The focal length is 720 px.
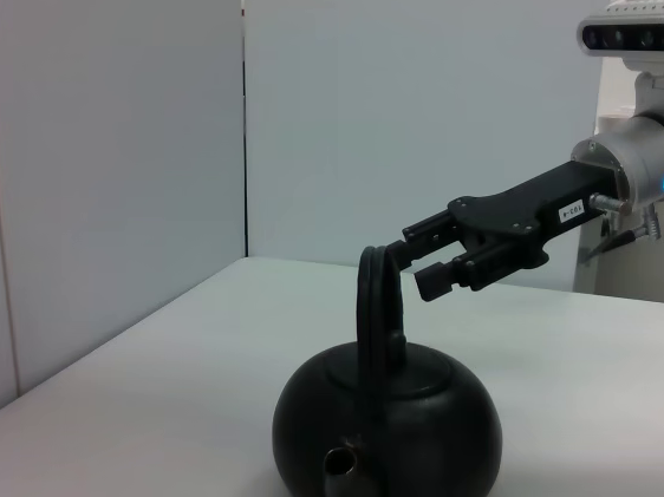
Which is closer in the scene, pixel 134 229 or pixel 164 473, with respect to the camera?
pixel 164 473

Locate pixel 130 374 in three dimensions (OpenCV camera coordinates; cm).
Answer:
(-17.0, 10.7, 60.2)

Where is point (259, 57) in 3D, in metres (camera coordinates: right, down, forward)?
(-0.088, -0.232, 0.873)

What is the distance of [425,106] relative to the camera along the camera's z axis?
2.716ft

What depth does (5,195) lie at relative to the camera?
0.530 meters

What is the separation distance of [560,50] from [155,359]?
0.518 metres

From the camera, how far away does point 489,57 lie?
2.601 ft

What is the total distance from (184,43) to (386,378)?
18.99 inches

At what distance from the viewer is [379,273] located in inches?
15.99

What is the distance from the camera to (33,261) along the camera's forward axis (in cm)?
56.5

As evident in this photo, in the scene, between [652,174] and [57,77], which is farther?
[57,77]

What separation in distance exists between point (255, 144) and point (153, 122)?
21.4 cm

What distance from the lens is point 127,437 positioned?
0.506m

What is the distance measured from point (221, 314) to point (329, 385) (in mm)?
354

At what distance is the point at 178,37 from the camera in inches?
28.87

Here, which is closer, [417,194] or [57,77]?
[57,77]

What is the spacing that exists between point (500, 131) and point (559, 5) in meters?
0.139

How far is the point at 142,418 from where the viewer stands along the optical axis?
0.532 m

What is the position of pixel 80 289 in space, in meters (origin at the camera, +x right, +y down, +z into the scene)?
(-0.220, 0.036, 0.625)

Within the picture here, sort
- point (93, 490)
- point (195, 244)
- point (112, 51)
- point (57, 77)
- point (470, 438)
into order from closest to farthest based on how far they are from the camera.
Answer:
point (470, 438) < point (93, 490) < point (57, 77) < point (112, 51) < point (195, 244)

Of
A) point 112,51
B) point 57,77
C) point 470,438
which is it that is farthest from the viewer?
point 112,51

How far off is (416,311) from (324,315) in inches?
3.80

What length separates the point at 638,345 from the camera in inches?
26.56
